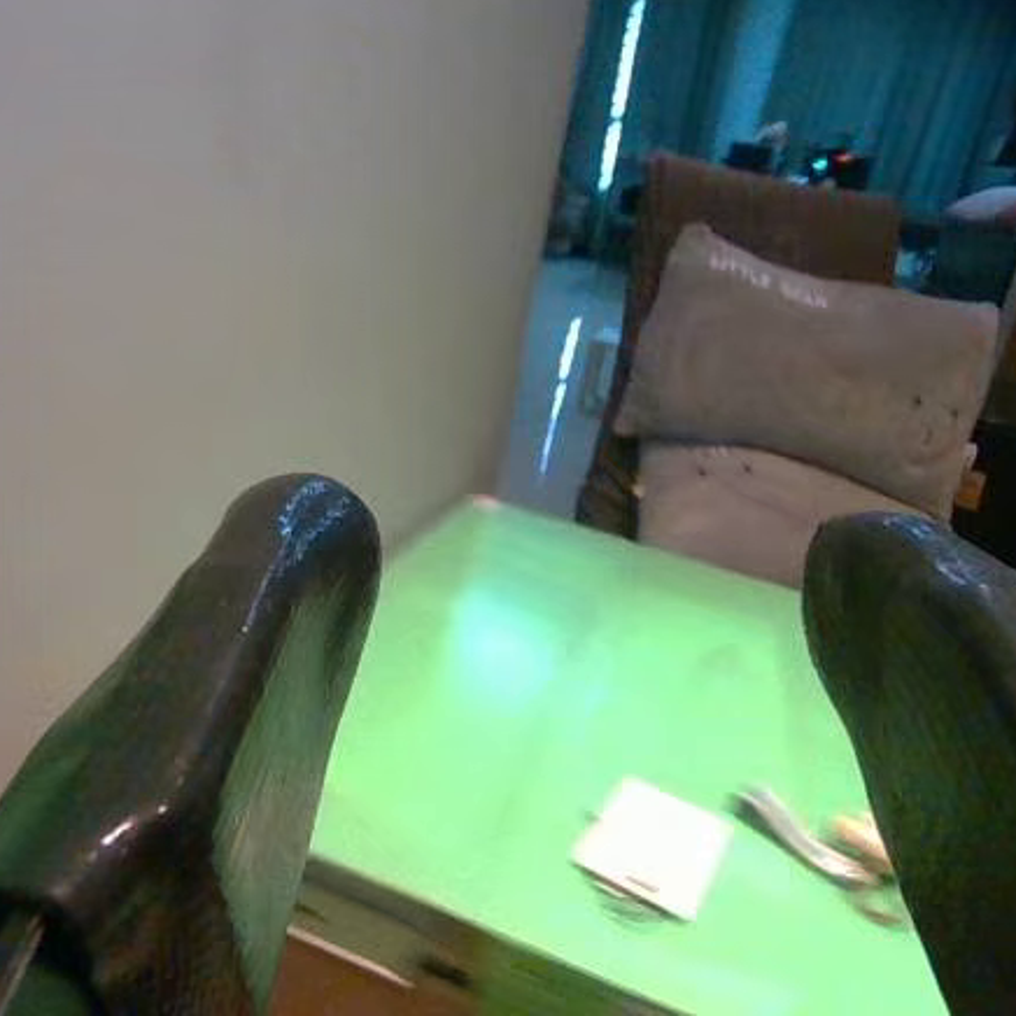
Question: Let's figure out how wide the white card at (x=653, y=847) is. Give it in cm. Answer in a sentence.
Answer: The white card at (x=653, y=847) is roughly 5.7 cm across.

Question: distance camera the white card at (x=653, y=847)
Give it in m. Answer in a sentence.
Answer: From the viewpoint of this photo, the white card at (x=653, y=847) is 0.437 m away.

